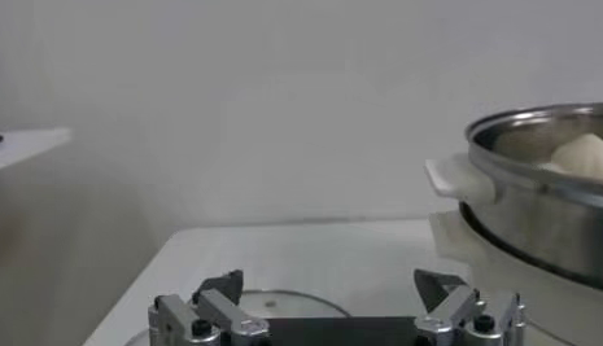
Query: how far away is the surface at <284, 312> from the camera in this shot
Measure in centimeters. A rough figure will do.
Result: Somewhere near 51 centimeters.
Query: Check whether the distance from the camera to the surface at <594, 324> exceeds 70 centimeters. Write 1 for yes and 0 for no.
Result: 0
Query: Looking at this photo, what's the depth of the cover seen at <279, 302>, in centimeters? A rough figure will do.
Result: Estimated at 53 centimeters.
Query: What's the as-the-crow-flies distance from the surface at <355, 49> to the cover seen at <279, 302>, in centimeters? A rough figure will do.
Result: That's roughly 39 centimeters.
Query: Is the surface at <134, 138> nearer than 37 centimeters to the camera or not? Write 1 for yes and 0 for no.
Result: 0
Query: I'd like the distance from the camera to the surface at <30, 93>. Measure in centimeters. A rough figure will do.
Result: Around 72 centimeters.
